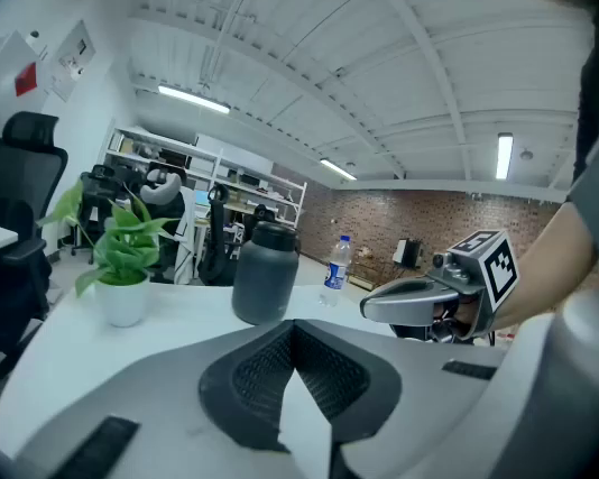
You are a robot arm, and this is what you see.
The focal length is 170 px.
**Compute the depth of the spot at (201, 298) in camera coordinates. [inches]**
14.5 inches

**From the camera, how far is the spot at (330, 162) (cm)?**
340.0 centimetres

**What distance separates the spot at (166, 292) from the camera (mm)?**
334 millimetres

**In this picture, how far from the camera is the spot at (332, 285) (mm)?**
533 millimetres

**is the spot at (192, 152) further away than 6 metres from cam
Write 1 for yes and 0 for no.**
0

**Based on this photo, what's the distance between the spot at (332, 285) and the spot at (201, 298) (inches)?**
15.1 inches

